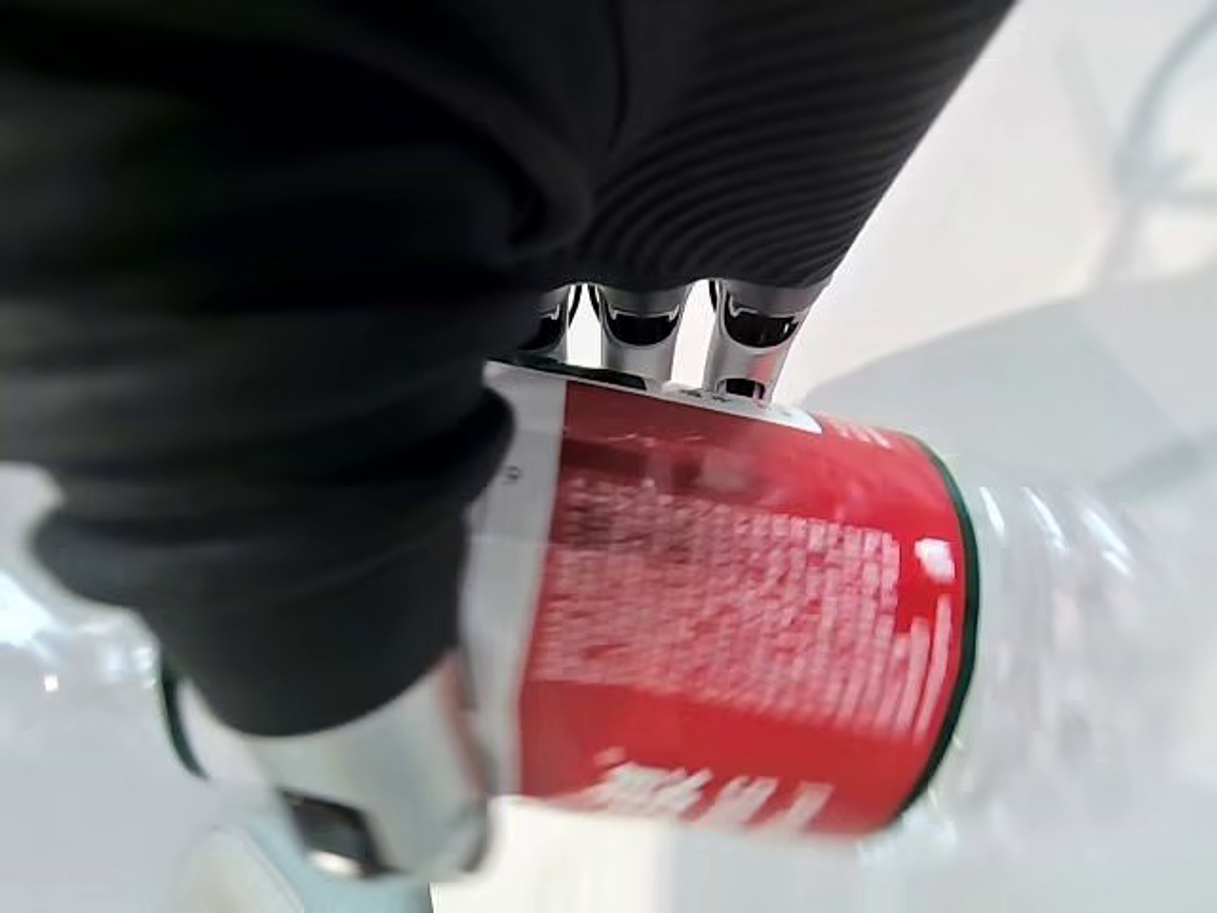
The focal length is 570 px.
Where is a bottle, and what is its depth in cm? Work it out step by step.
Pixel: (757, 619)
Edges: (693, 391), (722, 825)
Span in pixels = √((722 - 693)² + (825 - 391)²) = 435 px
Actual span ≈ 6.7 cm
Distance = focal length · actual span / span in pixels = 570 · 6.7 / 435 = 8.8 cm
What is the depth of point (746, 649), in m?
0.081
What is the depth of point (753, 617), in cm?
8.2
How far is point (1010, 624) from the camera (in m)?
0.131
